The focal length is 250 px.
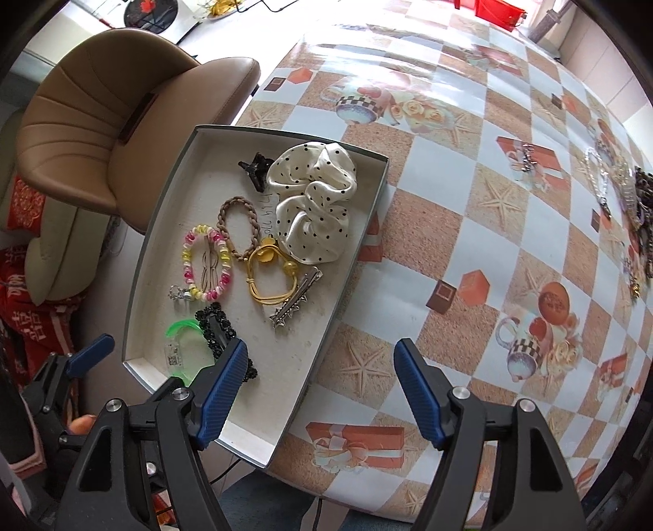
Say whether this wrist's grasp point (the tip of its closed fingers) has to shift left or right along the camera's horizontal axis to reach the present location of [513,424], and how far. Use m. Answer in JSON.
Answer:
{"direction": "right", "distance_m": 0.067}

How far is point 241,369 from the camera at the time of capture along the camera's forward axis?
0.105 m

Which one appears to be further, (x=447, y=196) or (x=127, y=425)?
(x=447, y=196)

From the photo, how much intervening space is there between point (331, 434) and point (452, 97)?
377 millimetres

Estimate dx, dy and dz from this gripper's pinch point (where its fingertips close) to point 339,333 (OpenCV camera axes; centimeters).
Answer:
(1.6, 1.0, 8.3)

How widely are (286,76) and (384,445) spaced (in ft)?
1.396

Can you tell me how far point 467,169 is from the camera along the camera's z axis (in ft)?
0.635

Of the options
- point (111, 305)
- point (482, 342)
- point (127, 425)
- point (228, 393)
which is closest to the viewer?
point (127, 425)

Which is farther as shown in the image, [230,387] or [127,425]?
[230,387]

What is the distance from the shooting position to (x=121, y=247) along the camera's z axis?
1007mm

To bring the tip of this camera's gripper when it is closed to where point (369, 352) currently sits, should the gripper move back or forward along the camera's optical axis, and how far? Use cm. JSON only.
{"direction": "forward", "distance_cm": 7.8}

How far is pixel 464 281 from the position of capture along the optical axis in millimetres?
192

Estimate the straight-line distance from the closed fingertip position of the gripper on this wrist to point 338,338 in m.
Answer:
0.086

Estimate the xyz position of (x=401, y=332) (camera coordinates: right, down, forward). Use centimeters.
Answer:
(6.9, 4.5, 20.2)

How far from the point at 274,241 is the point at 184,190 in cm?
13.5

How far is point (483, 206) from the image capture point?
0.622 feet

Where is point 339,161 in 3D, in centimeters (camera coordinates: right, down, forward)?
(1.4, -8.3, 16.3)

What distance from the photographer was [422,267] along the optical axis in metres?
0.201

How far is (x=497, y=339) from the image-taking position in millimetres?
183

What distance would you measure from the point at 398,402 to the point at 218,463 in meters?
1.136

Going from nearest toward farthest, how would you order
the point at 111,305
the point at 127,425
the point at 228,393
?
the point at 127,425 → the point at 228,393 → the point at 111,305

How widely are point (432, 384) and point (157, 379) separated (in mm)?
294

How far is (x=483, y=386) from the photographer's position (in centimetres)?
18.3

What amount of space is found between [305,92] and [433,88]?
14.6 centimetres

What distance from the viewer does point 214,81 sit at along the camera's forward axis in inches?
16.14

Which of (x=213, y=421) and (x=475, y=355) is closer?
(x=213, y=421)

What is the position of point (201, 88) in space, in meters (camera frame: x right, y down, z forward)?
(-0.280, -0.451, 0.415)
